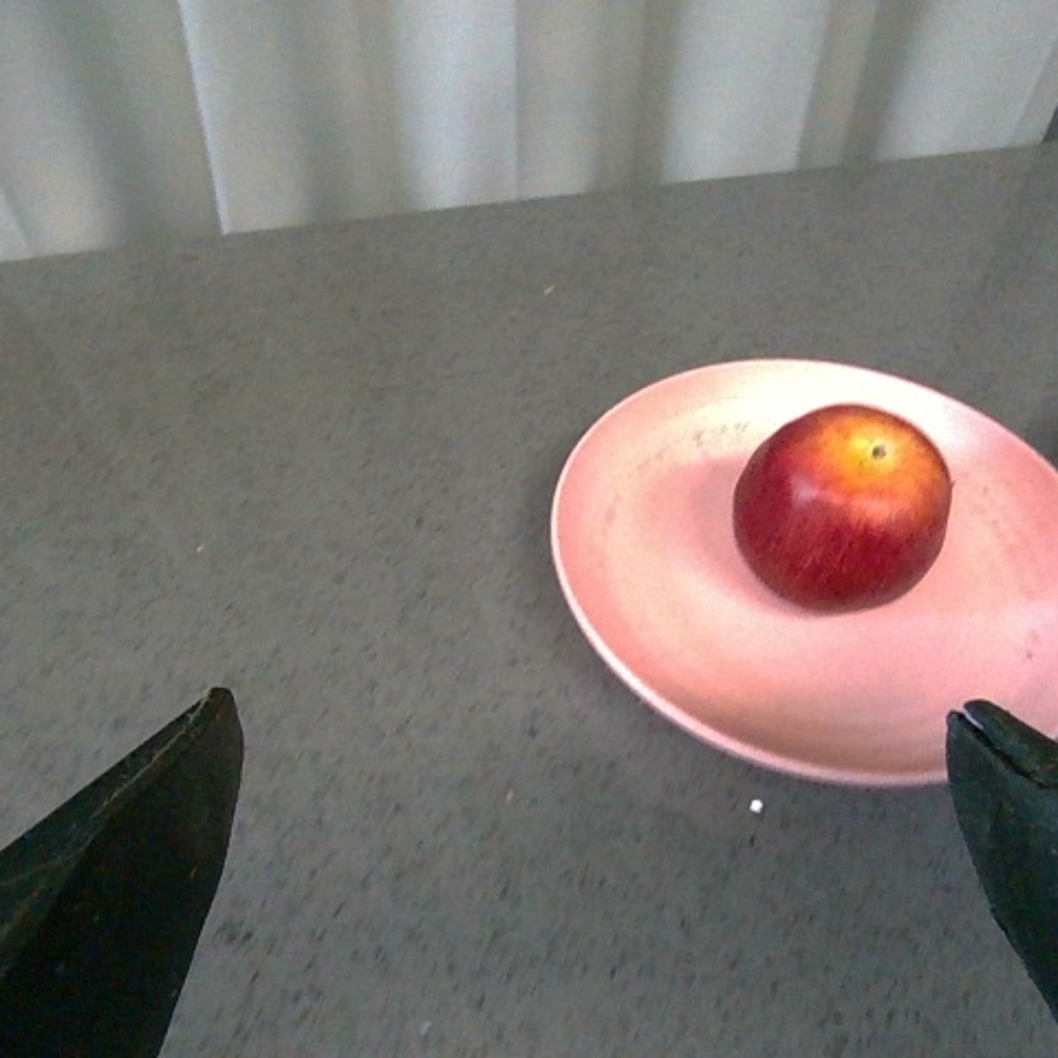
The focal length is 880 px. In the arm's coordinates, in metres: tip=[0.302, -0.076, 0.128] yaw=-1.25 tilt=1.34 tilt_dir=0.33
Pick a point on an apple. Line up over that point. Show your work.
Apple: pixel (843, 497)
Spot straight below the gripper: below the picture
Offset right in the picture ≈ 0.110 m
Offset up in the picture ≈ 0.183 m
Picture right, in the arm's axes = (cos(yaw), sin(yaw)) = (cos(-1.25), sin(-1.25)) = (0.315, -0.949)
Picture up, in the arm's axes = (-sin(yaw), cos(yaw)) = (0.949, 0.315)
Move = offset right × picture right + offset up × picture up = 0.110 × (0.315, -0.949) + 0.183 × (0.949, 0.315) = (0.208, -0.047) m
Target = tip + move = (0.302, -0.076) + (0.208, -0.047) = (0.510, -0.123) m
Length of the move = √(0.208² + (-0.047)²) = 0.213 m
Lined up already (within 0.02 m)? 0.213 ≥ 0.02, so no
